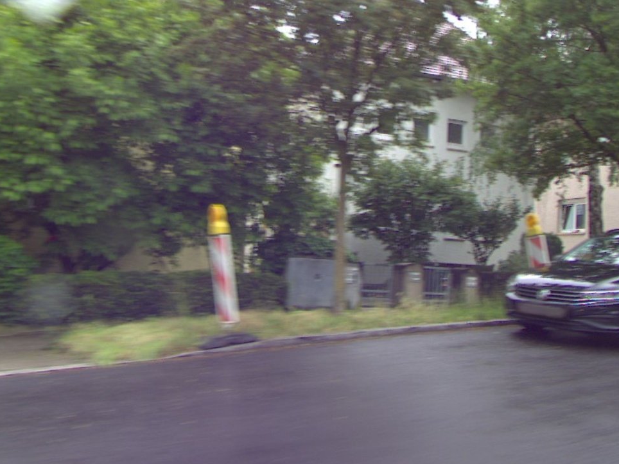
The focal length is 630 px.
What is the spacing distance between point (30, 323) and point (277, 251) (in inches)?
204

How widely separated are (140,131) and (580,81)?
26.3ft

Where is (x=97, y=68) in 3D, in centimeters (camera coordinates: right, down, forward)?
(-367, -273, 1056)

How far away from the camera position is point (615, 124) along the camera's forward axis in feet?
41.5

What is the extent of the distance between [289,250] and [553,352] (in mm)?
6147

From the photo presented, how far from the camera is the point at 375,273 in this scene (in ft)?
71.3

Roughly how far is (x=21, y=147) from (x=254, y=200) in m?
5.36

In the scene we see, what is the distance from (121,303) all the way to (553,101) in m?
9.32

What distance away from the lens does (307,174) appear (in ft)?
44.6

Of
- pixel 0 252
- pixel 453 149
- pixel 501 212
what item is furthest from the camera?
pixel 453 149

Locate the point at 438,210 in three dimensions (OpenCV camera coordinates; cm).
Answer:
(338, -55, 1750)

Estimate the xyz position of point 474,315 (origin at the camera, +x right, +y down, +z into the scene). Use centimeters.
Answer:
(243, 119, 989)

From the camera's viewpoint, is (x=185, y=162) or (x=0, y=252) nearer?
(x=0, y=252)

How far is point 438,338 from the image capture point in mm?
8740

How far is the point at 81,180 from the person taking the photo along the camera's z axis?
1032 cm

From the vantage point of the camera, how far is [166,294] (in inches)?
456

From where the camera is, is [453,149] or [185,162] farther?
[453,149]

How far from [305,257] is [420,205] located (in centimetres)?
785

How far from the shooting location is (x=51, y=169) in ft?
31.7

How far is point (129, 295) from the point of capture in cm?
1116

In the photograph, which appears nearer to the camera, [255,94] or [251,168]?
[255,94]

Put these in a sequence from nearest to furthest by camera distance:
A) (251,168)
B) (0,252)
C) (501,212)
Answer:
(0,252) → (251,168) → (501,212)

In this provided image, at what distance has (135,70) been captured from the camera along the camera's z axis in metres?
10.6
